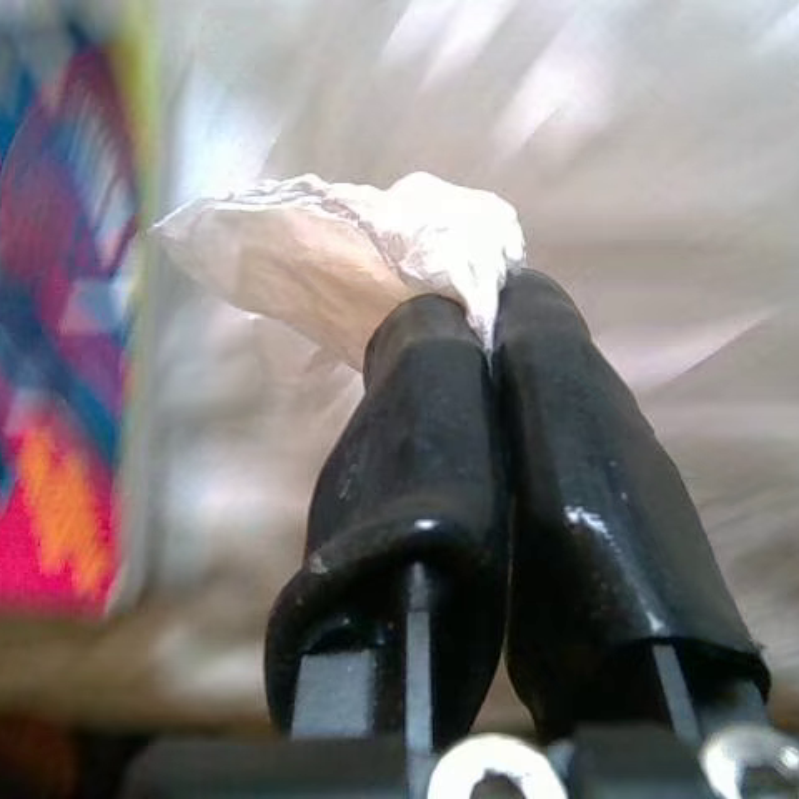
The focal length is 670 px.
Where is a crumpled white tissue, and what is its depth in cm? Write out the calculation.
Position in the image: (335, 250)
Edge pixels: (338, 183), (340, 358)
Span in pixels = sqrt((340 - 338)^2 + (358 - 183)^2) = 175 px
True span: about 3.0 cm
Distance = focal length * true span / span in pixels = 670 * 3.0 / 175 = 11.5 cm
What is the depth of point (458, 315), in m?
0.081
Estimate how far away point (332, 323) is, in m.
0.118
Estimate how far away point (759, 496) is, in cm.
15.6
